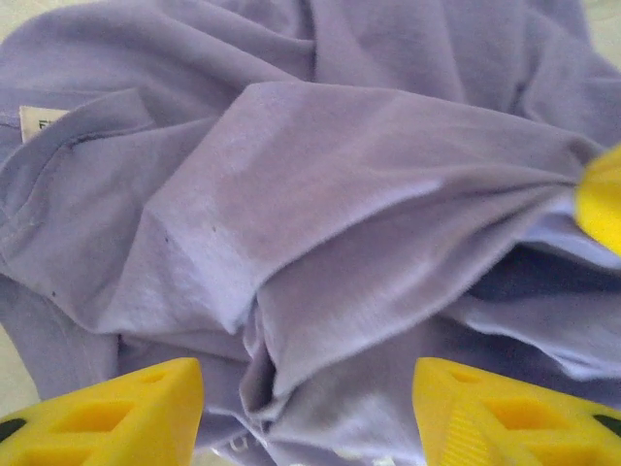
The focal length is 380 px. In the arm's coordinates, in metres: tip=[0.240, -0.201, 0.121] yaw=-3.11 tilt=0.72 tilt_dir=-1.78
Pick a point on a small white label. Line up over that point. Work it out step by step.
Small white label: at (38, 122)
Going straight down, the gripper lands at: (294, 370)
Gap right in the image ≈ -0.097 m
Gap up in the image ≈ 0.092 m
Image right, in the arm's axes = (cos(yaw), sin(yaw)) = (cos(-3.11), sin(-3.11)) = (-1.000, -0.032)
Image up, in the arm's axes = (-sin(yaw), cos(yaw)) = (0.032, -1.000)
Move = gap right × image right + gap up × image up = -0.097 × (-1.000, -0.032) + 0.092 × (0.032, -1.000) = (0.100, -0.089) m
Target = tip + move = (0.240, -0.201) + (0.100, -0.089) = (0.340, -0.290) m
Distance to move = √(0.100² + (-0.089)²) = 0.134 m
Lined up already (within 0.02 m)? 0.134 ≥ 0.02, so no
